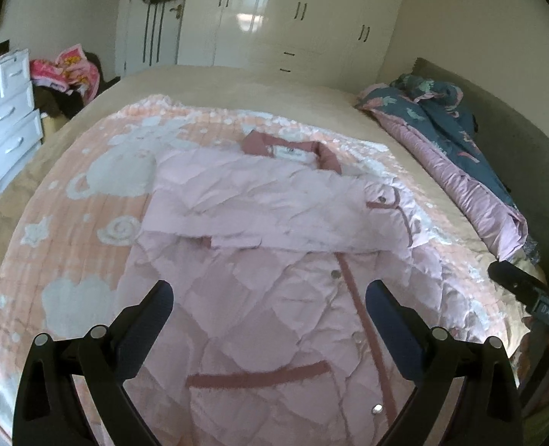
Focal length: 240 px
sensor-to-spot at pixel (176,63) distance ... 1971 mm.
nearest to cam (the spot at pixel (328,347)|the spot at pixel (210,109)) ... The spot at pixel (328,347).
closest between the spot at pixel (227,339) and the spot at pixel (247,18) ... The spot at pixel (227,339).
range to the spot at pixel (181,405) ... 155 mm.
the spot at pixel (176,63) to the spot at pixel (181,405) straight line ... 2805 mm.
depth at the spot at pixel (289,21) ... 1808 mm.
